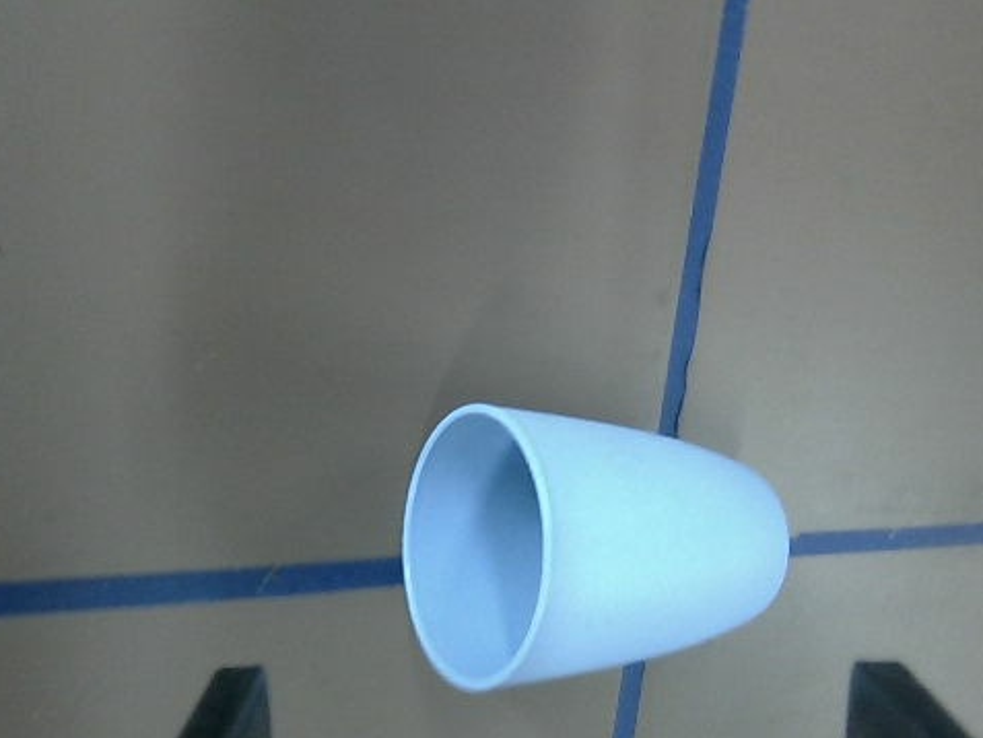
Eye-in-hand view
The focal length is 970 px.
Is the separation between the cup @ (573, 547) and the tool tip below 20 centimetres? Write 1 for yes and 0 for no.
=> 1
